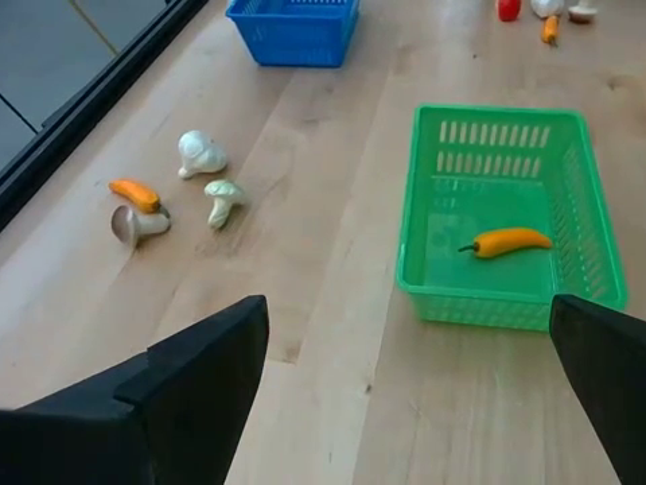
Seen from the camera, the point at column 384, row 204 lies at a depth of thirty-two centimetres.
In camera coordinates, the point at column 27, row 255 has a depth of thirty-four centimetres.
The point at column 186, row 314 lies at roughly twenty-nine centimetres from the camera.
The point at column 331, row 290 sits twenty-eight centimetres from the camera.
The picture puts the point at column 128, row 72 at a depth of forty-six centimetres.
